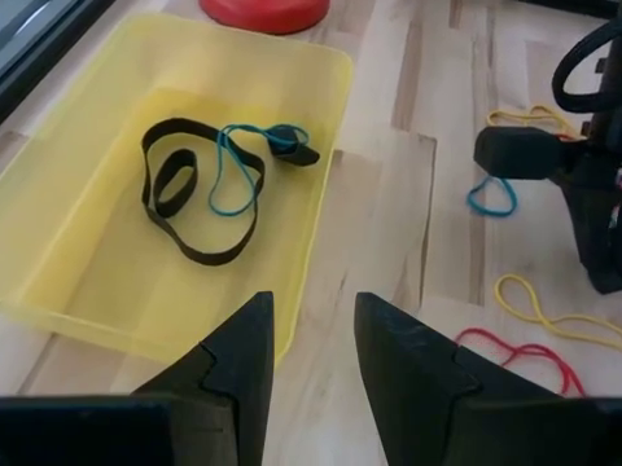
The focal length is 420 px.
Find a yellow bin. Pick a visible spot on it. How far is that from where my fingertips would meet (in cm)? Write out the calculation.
Where the fingertips would meet: pixel (317, 310), depth ~ 11.0 cm
Yellow bin: pixel (60, 254), depth ~ 28.9 cm
Ahead = object depth - fingertip depth = 28.9 - 11.0 = 17.9 cm
Right of the fingertips ~ -16.1 cm
Down from the fingertips ~ -0.7 cm
Distance = sqrt(ahead**2 + right**2 + down**2) = sqrt(17.9**2 + (-16.1)**2 + (-0.7)**2) = 24.1 cm
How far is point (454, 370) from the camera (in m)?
0.065
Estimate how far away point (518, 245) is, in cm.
32.2
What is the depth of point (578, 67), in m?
0.449
